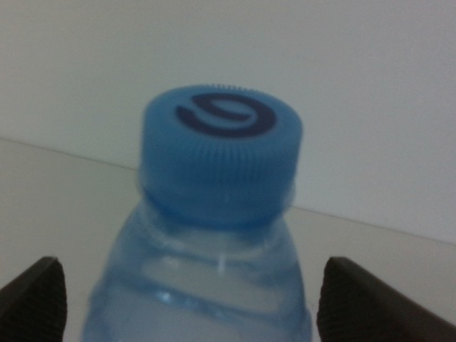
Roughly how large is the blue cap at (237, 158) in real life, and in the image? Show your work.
Physical size: about 12.5 cm
Opposite edges: (142, 147), (295, 166)
Apparent size = sqrt((295 - 142)^2 + (166 - 147)^2) = 154 px
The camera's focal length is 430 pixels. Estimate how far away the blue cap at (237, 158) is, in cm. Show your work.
Depth = focal length * physical size / apparent size = 430 * 12.5 / 154 = 34.9 cm
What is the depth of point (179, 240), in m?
0.31
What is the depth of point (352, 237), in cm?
31.6
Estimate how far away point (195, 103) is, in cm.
33.3
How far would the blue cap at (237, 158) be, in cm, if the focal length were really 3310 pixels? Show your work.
Depth = focal length * physical size / apparent size = 3310 * 12.5 / 154 = 268.7 cm
